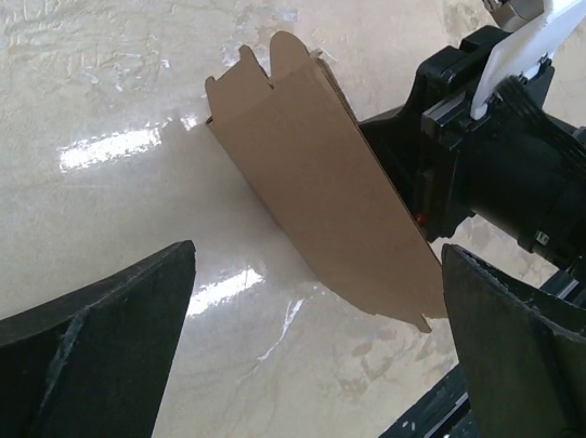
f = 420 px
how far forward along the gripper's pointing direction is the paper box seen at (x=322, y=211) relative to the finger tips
0.057 meters.

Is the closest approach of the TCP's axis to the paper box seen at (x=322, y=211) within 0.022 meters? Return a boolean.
False

